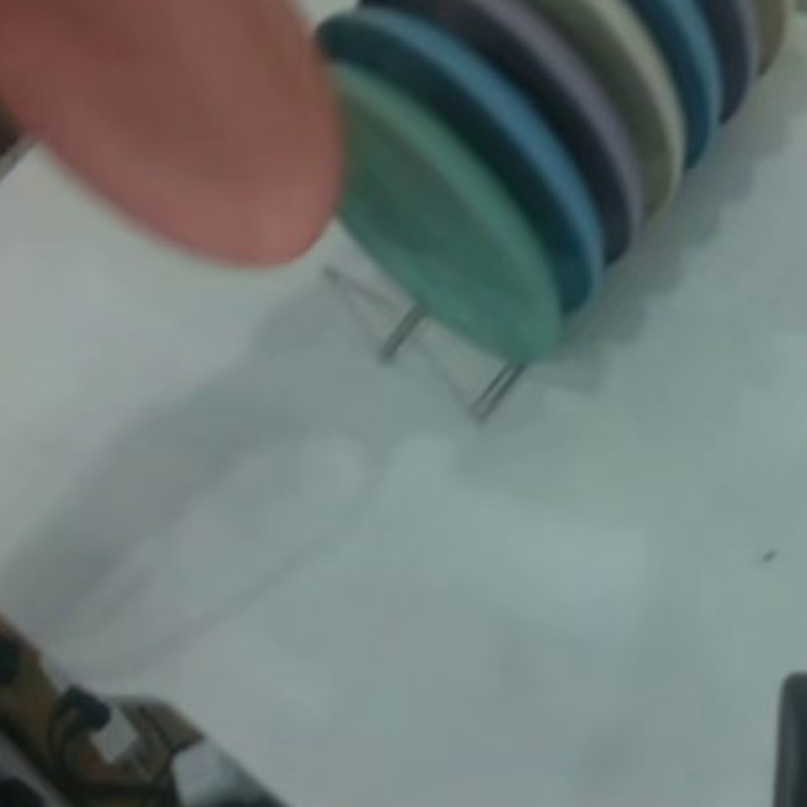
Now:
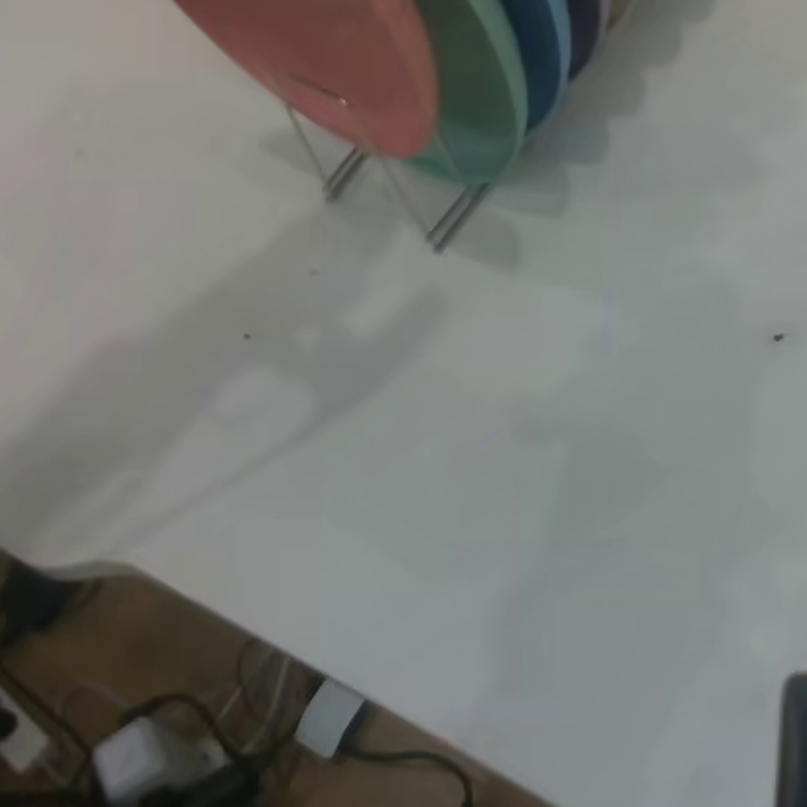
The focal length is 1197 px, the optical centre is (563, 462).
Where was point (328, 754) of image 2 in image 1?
hidden
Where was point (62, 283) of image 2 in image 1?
[138, 409]
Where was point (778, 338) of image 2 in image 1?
[767, 557]
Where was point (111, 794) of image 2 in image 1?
[185, 801]
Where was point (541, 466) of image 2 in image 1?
[542, 658]
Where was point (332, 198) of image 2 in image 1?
[385, 358]
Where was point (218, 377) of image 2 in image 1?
[264, 524]
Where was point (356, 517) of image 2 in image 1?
[371, 685]
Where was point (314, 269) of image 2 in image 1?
[360, 424]
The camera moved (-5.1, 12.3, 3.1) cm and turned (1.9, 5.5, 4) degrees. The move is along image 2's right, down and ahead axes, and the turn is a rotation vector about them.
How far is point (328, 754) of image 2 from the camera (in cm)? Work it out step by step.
In image 1: hidden, so can't triangulate
Estimated depth ≈ 147.7 cm
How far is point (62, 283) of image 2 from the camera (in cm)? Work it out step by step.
In image 1: (138, 409)
Lens distortion: small
With the camera's turn undone = (138, 409) rotated by (-1.9, -5.5, -4) degrees = (3, 482)
Disparity in y = 482 - 283 = 199 px
Pixels from centre = 482 - 462 = 20 px
Depth = (focal length · move down - pixels from centre · move ahead) / disparity = (1197 · 12.3 - 20 · 3.1) / 199 = (14723.1 - 62) / 199 = 14661.1 / 199 = 73.7 cm
